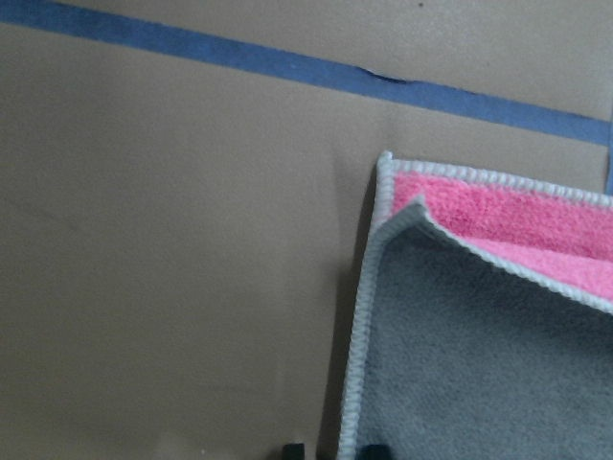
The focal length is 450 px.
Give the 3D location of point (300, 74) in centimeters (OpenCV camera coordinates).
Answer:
(-0.2, -5.7, 16.0)

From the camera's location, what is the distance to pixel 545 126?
176mm

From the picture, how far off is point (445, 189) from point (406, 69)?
0.047 meters

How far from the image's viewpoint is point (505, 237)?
169mm

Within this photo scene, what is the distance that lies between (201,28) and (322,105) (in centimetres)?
4.9

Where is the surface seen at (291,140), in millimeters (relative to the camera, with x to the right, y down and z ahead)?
(-5, -33, 159)

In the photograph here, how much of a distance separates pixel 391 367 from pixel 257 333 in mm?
49

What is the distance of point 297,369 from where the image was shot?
0.518 feet

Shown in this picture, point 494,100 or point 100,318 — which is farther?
point 494,100

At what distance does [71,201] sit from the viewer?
14.7cm

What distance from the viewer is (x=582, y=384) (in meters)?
0.169

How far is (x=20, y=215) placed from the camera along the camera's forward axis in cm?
14.4

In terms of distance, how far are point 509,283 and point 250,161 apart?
0.102 meters

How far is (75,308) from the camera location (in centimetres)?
14.6

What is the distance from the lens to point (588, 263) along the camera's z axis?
0.555ft

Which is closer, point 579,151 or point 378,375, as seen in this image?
point 378,375

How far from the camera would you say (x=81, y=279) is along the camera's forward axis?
14.7 centimetres

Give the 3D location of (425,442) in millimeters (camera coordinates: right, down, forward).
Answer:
(42, 74, 158)

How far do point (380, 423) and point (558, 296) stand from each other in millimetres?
79

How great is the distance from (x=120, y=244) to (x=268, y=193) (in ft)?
0.173
